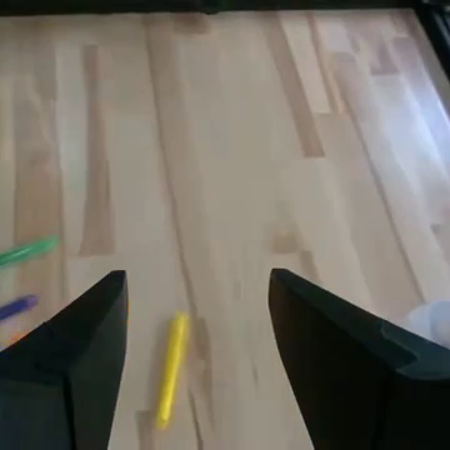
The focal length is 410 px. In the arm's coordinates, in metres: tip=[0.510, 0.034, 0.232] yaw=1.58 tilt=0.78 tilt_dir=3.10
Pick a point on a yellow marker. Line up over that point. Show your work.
Yellow marker: at (171, 364)
Where the gripper would land: (165, 365)
Error right in the picture ≈ 0.005 m
Error up in the picture ≈ 0.001 m
Picture right, in the arm's axes = (cos(yaw), sin(yaw)) = (cos(1.58), sin(1.58)) = (-0.009, 1.000)
Picture up, in the arm's axes = (-sin(yaw), cos(yaw)) = (-1.000, -0.009)
Move = error right * picture right + error up * picture up = 0.005 * (-0.009, 1.000) + 0.001 * (-1.000, -0.009) = (-0.001, 0.005) m
Goal = tip + move = (0.510, 0.034) + (-0.001, 0.005) = (0.509, 0.039) m
Length of the move = sqrt((-0.001)^2 + 0.005^2) = 0.005 m
Lined up to begin with (within 0.02 m)? 0.005 < 0.02, so yes
